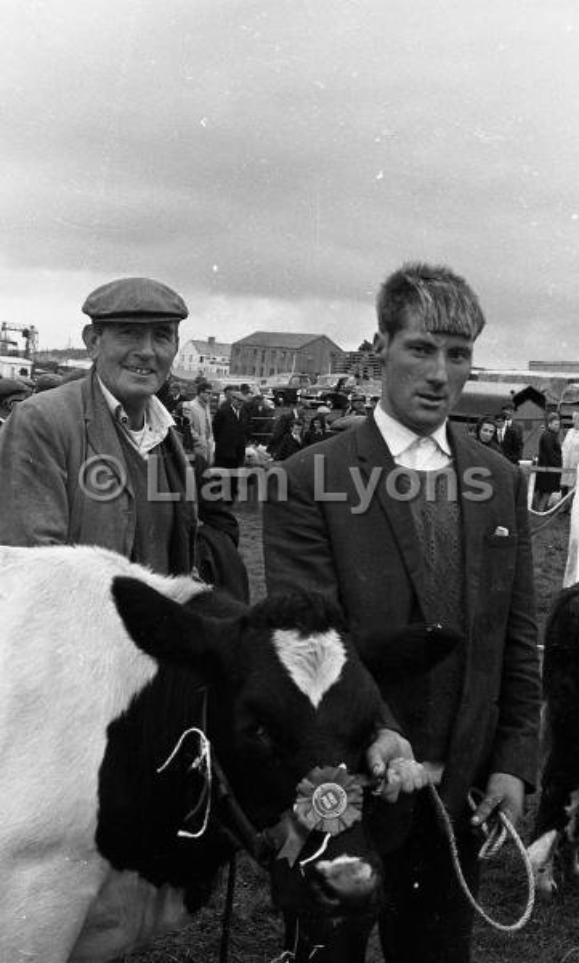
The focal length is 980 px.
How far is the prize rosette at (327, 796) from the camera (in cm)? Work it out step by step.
Opposite edges: (330, 766), (331, 836)
Real size ≈ 15.7 cm
Apparent size = √((331 − 330)² + (836 − 766)²) = 70 px
Depth = focal length × real size / apparent size = 980 × 15.7 / 70 = 219.8 cm
